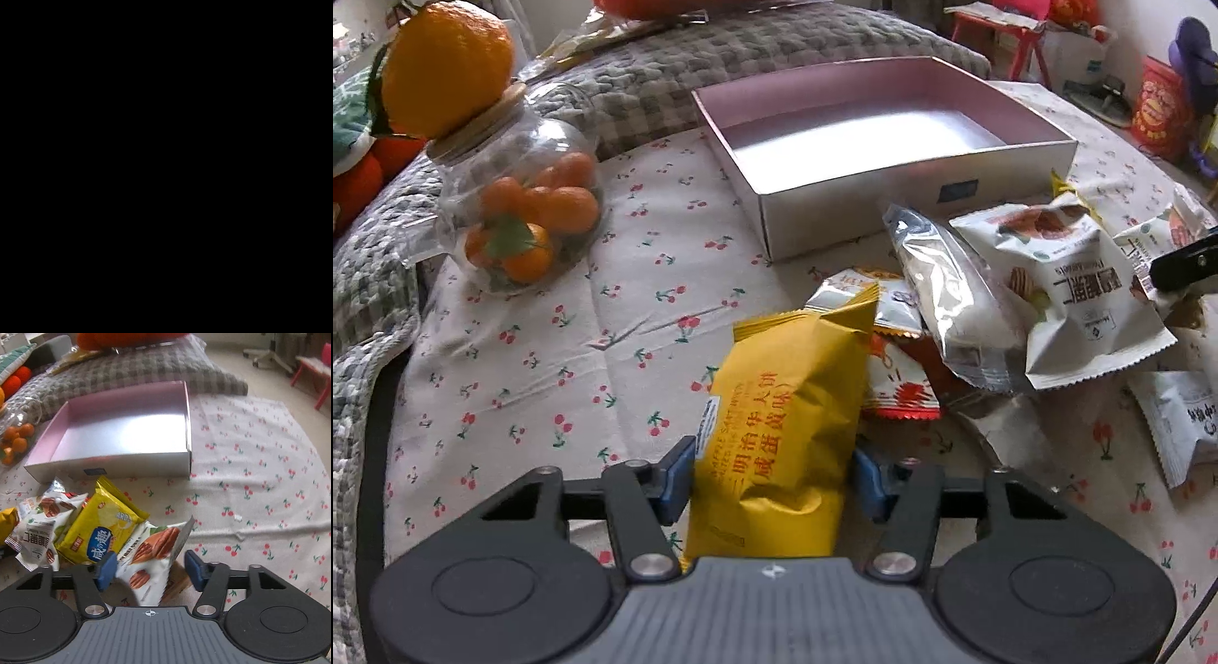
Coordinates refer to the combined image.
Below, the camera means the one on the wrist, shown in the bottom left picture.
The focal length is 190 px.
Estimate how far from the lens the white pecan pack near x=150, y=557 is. Approx. 15.0 centimetres
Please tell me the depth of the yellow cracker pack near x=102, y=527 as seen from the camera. Approx. 16.9 centimetres
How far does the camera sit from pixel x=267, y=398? Approx. 89.9 centimetres
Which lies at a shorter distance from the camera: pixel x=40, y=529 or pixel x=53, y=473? Pixel x=40, y=529
